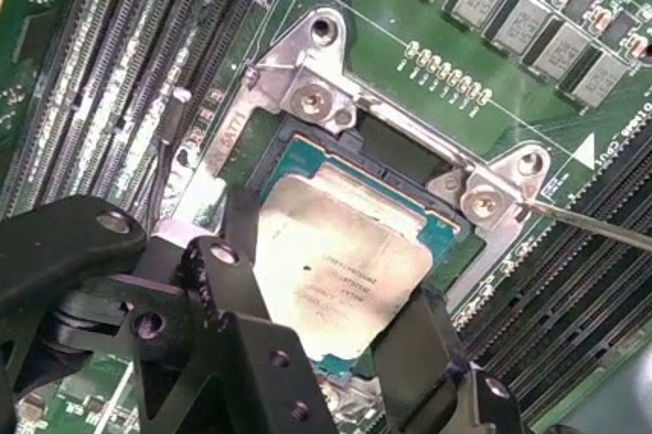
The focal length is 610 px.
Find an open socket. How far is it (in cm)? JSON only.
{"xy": [413, 165], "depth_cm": 14.1}
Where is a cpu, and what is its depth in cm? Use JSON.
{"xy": [337, 276], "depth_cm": 15.0}
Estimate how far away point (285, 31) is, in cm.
12.7
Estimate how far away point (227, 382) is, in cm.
8.7
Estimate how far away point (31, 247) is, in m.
0.091
